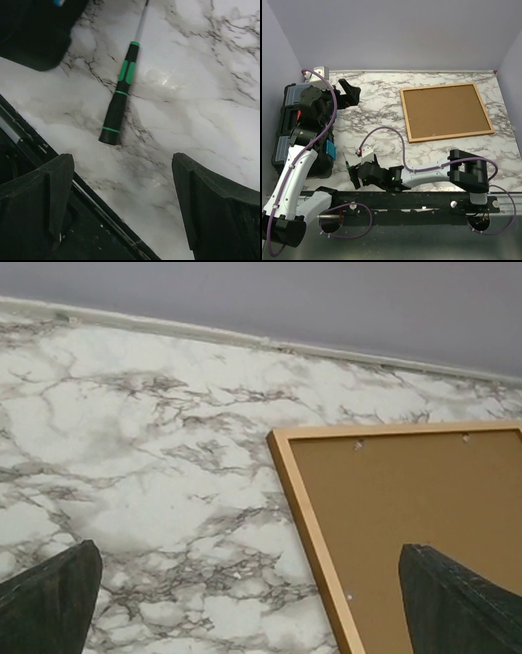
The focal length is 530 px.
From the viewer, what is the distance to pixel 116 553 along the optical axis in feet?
1.588

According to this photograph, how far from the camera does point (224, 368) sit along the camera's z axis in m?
0.660

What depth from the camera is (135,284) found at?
618mm

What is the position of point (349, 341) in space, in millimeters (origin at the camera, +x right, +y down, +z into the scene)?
(128, -165, 768)

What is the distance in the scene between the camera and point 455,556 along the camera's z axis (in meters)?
0.618

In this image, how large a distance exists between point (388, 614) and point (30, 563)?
34.8cm

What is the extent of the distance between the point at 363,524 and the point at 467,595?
50.1 cm

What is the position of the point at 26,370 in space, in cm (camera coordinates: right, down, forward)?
(-23.9, -8.9, 55.5)

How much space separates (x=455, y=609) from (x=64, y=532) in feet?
1.421

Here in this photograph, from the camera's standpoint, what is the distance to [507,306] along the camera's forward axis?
760mm

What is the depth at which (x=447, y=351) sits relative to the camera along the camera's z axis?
0.828m

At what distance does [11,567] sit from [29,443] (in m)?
0.125

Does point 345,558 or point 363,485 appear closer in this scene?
point 345,558

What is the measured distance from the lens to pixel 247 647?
0.480 meters

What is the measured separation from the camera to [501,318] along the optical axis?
782 millimetres

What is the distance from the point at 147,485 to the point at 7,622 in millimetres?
443

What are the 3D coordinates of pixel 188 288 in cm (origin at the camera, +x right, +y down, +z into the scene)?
(-8.4, -19.7, 63.7)

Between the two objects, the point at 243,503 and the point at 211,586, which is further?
the point at 243,503

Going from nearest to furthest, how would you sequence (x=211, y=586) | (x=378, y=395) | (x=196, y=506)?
(x=211, y=586) < (x=196, y=506) < (x=378, y=395)

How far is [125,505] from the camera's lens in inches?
20.23

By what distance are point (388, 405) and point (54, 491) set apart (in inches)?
17.82

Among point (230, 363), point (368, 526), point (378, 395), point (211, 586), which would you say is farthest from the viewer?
point (378, 395)
